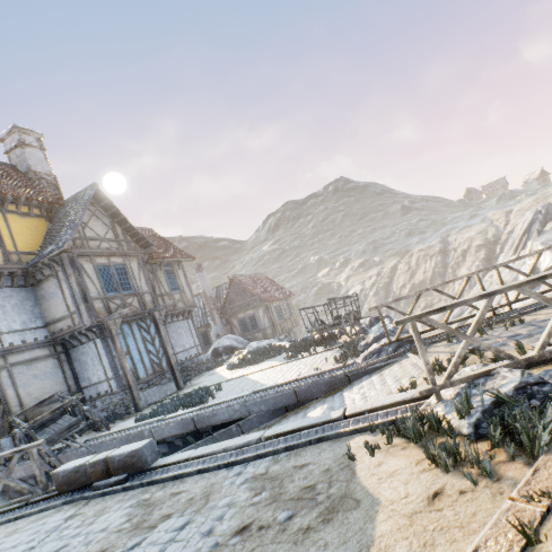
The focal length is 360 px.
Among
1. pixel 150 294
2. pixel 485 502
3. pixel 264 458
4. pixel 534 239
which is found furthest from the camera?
pixel 534 239

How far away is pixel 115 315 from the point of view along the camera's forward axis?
49.6ft

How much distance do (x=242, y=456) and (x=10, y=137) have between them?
829 inches

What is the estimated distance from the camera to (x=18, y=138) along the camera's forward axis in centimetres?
1934

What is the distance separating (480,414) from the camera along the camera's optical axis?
12.2 feet

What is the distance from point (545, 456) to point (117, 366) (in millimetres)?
15610

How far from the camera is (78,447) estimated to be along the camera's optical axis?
11.0m

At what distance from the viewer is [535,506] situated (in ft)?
7.81

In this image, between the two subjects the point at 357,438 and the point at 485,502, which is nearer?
the point at 485,502

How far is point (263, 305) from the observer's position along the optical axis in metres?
29.9

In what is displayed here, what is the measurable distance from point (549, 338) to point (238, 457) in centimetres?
471

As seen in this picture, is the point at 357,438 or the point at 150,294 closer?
the point at 357,438

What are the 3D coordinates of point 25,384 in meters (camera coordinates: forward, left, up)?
(14.17, 9.38, -4.17)

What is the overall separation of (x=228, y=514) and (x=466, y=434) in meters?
2.87

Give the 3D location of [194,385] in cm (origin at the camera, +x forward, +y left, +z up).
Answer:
(1716, 380, -528)

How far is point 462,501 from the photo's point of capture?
2773mm

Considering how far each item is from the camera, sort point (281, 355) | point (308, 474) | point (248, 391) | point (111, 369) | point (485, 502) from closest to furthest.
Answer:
point (485, 502)
point (308, 474)
point (248, 391)
point (111, 369)
point (281, 355)

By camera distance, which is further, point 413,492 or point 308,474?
point 308,474

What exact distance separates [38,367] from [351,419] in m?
14.3

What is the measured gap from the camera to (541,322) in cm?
665

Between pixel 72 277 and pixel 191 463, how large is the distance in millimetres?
11660

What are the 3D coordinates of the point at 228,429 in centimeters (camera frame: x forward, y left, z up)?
(970, 127, -424)

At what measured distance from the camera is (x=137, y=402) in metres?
14.9
